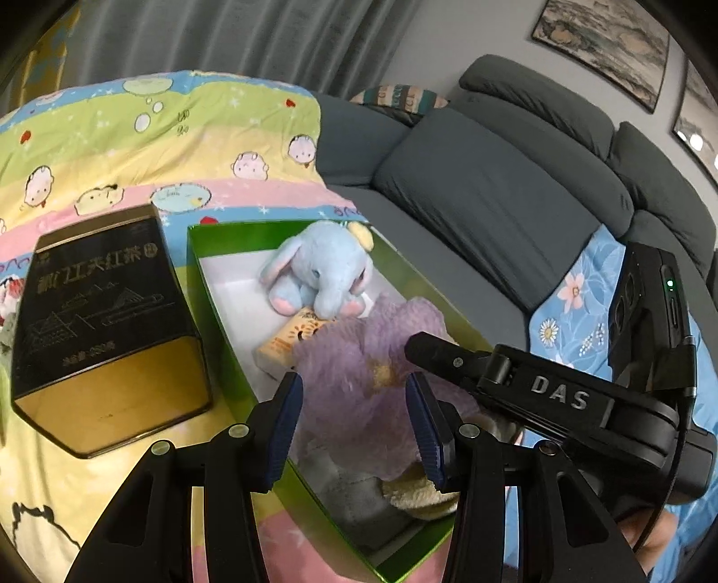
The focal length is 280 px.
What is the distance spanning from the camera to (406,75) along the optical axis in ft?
3.08

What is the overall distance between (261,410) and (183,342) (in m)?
0.06

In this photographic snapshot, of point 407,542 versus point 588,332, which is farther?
point 588,332

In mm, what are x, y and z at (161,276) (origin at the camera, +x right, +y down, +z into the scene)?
(-109, -17, 127)

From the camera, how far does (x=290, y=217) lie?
15.90 inches

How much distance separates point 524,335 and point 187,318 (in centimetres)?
54.5

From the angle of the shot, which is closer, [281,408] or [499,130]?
[281,408]

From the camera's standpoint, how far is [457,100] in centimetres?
70.7

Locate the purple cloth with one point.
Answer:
(359, 358)

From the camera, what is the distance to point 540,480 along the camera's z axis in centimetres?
5.2

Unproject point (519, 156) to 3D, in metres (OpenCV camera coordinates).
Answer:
(0.441, -0.406, 0.570)

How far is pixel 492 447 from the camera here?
0.07 meters

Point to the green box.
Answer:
(210, 287)

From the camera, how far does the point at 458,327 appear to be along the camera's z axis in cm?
24.9

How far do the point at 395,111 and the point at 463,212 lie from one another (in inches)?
19.93

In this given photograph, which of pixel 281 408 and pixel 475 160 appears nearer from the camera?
pixel 281 408

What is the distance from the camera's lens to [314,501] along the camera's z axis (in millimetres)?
92

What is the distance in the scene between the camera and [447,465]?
0.07 metres

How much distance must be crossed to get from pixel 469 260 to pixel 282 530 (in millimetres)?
623
